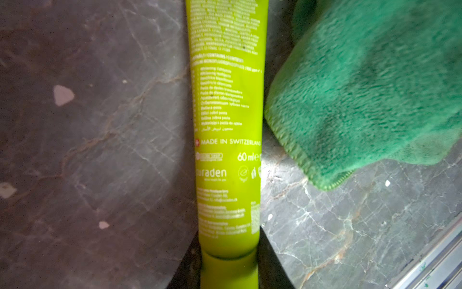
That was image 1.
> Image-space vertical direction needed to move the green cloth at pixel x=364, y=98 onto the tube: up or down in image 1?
up
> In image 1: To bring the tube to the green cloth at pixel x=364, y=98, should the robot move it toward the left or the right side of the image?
right
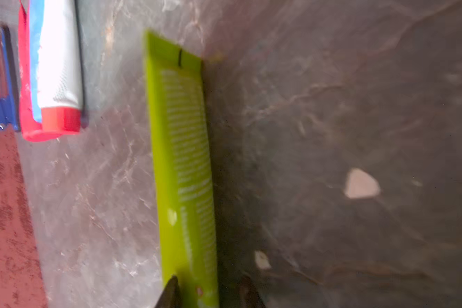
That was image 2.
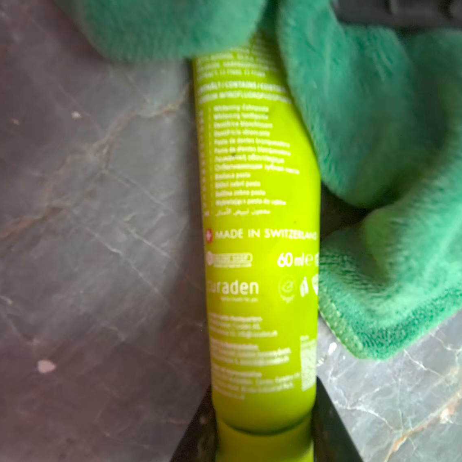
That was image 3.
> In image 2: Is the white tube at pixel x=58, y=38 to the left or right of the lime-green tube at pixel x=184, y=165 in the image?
left
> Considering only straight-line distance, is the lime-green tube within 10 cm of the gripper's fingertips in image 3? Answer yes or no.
yes
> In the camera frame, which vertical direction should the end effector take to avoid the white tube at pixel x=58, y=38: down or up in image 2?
down
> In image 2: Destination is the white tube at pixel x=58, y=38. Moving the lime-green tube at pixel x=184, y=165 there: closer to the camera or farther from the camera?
farther
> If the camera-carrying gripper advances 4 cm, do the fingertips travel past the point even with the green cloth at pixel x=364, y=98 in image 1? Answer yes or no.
yes
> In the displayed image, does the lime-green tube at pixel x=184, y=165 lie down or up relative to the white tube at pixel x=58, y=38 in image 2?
down
